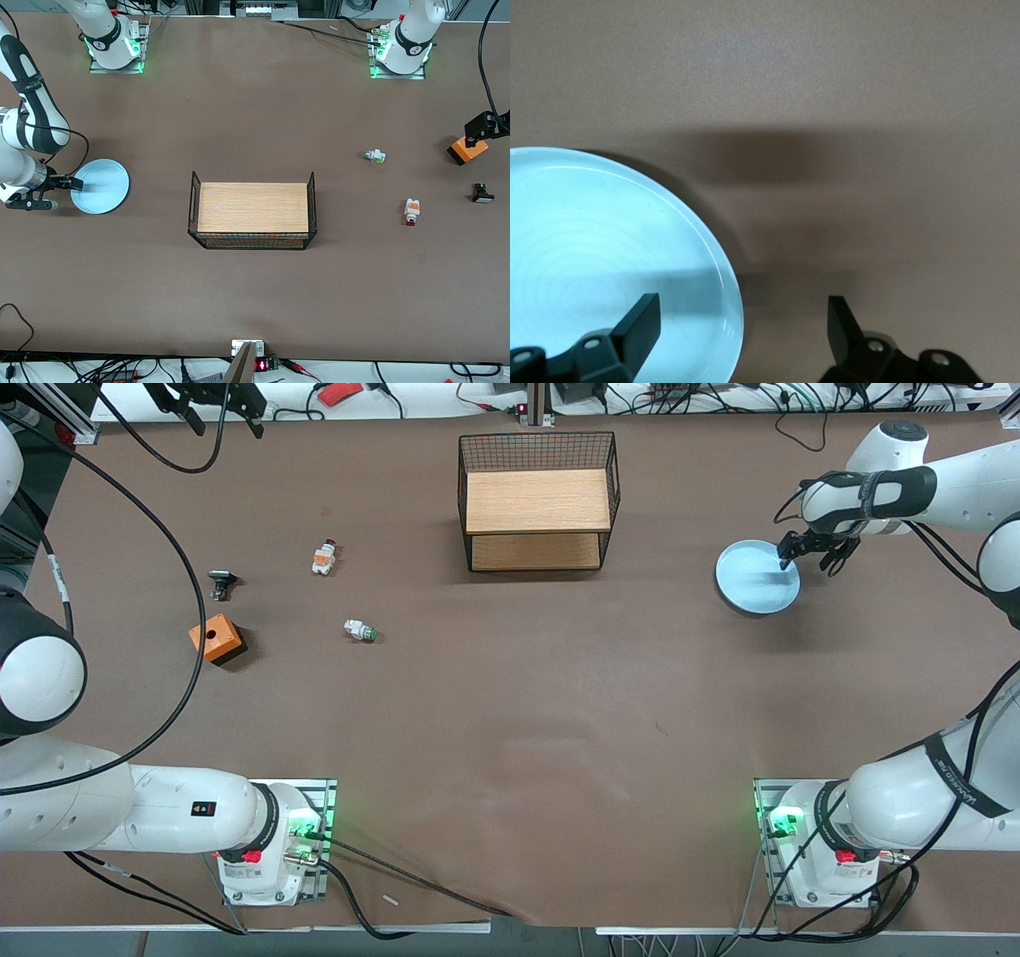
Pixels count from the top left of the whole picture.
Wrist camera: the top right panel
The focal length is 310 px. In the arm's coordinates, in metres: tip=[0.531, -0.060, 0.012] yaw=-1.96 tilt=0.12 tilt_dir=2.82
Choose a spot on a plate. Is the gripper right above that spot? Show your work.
Plate: at (590, 255)
Spot straight below the gripper: (747, 288)
Error right in the picture: about -0.087 m
Error up in the picture: about 0.023 m
Picture right, in the arm's axes = (cos(yaw), sin(yaw)) = (cos(-1.96), sin(-1.96)) = (-0.379, -0.925)
Picture up, in the arm's axes = (-sin(yaw), cos(yaw)) = (0.925, -0.379)
Move = error right * picture right + error up * picture up = -0.087 * (-0.379, -0.925) + 0.023 * (0.925, -0.379) = (0.054, 0.072) m
New position = tip + move = (0.531, -0.060) + (0.054, 0.072) = (0.585, 0.012) m
Length of the move = sqrt(0.054^2 + 0.072^2) = 0.090 m
Lined up (within 0.02 m)? 0.090 >= 0.02, so no
